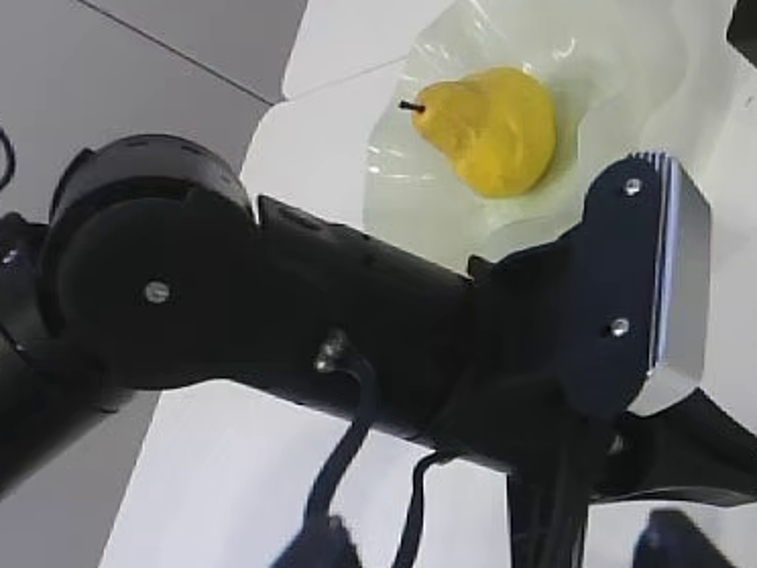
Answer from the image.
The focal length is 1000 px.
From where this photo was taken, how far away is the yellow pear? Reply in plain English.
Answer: Its depth is about 549 millimeters.
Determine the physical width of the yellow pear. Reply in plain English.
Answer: I'd estimate 70 millimeters.
